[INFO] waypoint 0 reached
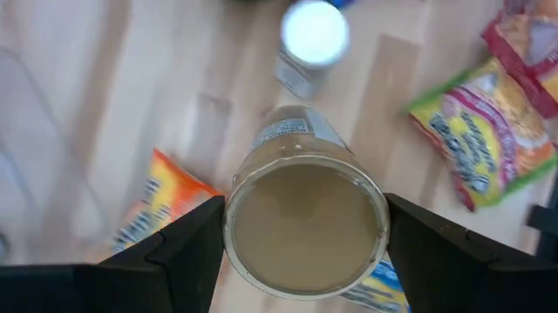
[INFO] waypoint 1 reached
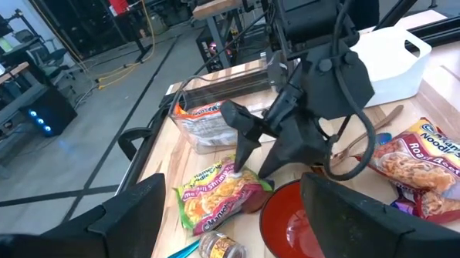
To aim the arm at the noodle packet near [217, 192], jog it 0.7 centimetres left and 14.8 centimetres down.
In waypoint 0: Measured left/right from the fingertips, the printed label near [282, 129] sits 0.9 centimetres left.
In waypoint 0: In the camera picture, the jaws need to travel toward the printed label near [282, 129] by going up.
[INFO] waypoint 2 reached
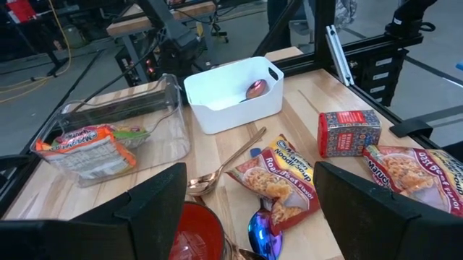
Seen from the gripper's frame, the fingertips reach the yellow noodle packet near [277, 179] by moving 4.8 centimetres right, 10.9 centimetres down and 17.3 centimetres forward.
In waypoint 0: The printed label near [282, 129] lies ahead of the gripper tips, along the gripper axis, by 2.9 centimetres.
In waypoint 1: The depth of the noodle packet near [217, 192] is 38.2 centimetres.
